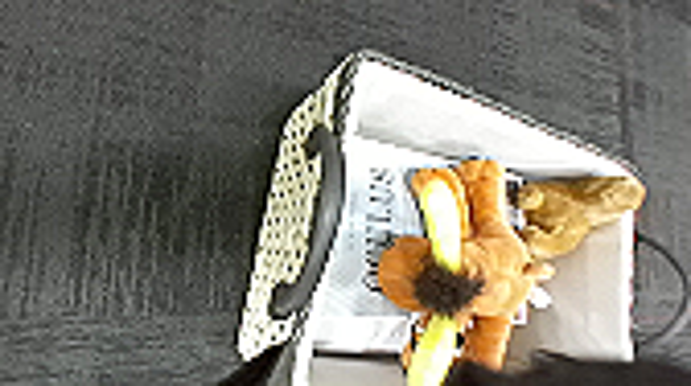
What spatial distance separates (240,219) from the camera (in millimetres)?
410

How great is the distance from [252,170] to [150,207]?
113 millimetres

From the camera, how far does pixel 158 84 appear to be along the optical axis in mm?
388

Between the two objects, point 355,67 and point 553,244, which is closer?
point 355,67

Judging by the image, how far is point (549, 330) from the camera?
1.502 feet

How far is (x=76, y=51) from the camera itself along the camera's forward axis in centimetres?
35.9

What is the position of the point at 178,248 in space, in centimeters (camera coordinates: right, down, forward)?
(-16.7, 4.7, 38.1)

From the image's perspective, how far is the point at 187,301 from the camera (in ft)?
1.246

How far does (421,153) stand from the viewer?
0.398 meters

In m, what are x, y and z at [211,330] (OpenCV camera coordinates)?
(-0.136, 0.135, 0.388)

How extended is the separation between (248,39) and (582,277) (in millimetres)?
491

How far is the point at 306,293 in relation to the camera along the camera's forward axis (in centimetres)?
24.1

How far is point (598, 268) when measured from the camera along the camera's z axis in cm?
43.2

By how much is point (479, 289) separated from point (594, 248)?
25.1 cm

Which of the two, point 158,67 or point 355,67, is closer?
point 355,67

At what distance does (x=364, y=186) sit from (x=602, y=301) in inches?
12.23

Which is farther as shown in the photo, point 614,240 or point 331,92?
point 614,240
